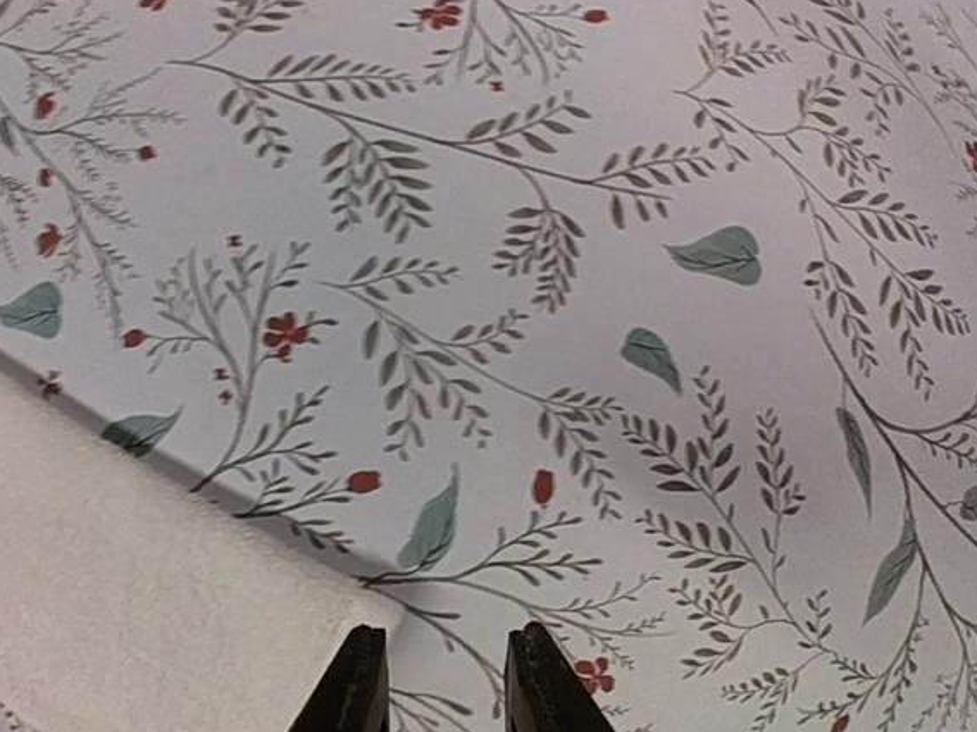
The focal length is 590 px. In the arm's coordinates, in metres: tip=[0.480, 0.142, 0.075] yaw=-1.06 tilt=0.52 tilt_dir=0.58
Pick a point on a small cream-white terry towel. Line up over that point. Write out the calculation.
Small cream-white terry towel: pixel (150, 631)
Where the gripper would land: (455, 550)
Offset right in the image ~ -0.100 m
Offset up in the image ~ -0.032 m
Image right, in the arm's axes = (cos(yaw), sin(yaw)) = (cos(-1.06), sin(-1.06)) = (0.489, -0.872)
Image up, in the arm's axes = (-sin(yaw), cos(yaw)) = (0.872, 0.489)
Move = offset right * image right + offset up * image up = -0.100 * (0.489, -0.872) + (-0.032) * (0.872, 0.489) = (-0.077, 0.072) m
Target = tip + move = (0.480, 0.142) + (-0.077, 0.072) = (0.403, 0.214) m
Length of the move = sqrt((-0.077)**2 + 0.072**2) = 0.105 m
Lined up before moving (within 0.02 m)? 0.105 >= 0.02, so no
